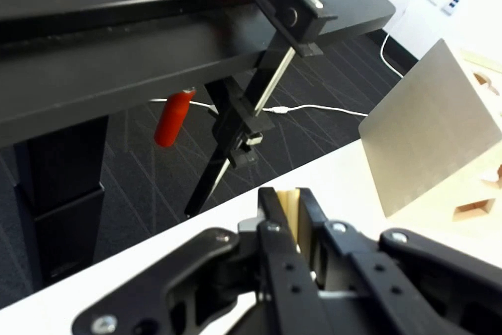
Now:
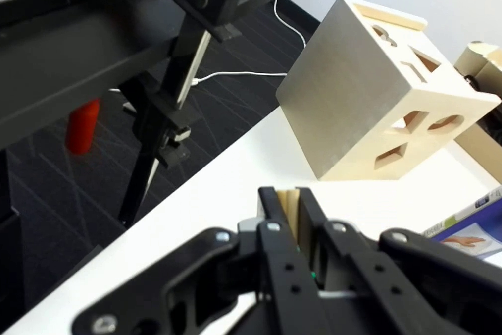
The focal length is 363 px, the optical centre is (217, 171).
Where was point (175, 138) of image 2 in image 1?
[247, 141]
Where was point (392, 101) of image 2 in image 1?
[479, 149]
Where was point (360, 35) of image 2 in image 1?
[456, 77]
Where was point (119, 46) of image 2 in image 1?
[213, 51]
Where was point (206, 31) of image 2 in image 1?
[291, 48]
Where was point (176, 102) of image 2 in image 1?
[254, 109]
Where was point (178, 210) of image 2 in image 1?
[239, 213]
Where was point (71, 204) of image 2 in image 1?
[147, 201]
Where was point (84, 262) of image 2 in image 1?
hidden
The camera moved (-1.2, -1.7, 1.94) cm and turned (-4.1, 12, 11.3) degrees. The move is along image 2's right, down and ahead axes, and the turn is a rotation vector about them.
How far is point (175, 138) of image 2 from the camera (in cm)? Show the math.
In image 1: (247, 141)
Lens distortion: small
Without the rotation = (247, 141) rotated by (4.1, -12, -11.3) degrees = (162, 117)
Shift in y = 117 − 138 = -21 px
Pixels from centre = 117 − 171 = -54 px
Depth = (focal length × move down − pixels from centre × move ahead) / shift = (363 × (-1.7) − (-54) × 1.94) / (-21) = (-617.1 − (-104.76)) / (-21) = -512.34 / (-21) = 24.4 cm
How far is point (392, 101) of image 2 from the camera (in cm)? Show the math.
In image 1: (479, 149)
Lens distortion: small
Without the rotation = (479, 149) rotated by (4.1, -12, -11.3) degrees = (369, 88)
Shift in x = 369 − 392 = -23 px
Pixels from centre = 369 − 217 = 152 px
Depth = (focal length × move right − pixels from centre × move ahead) / shift = (363 × (-1.2) − 152 × 1.94) / (-23) = (-435.6 − 294.88) / (-23) = -730.48 / (-23) = 31.8 cm
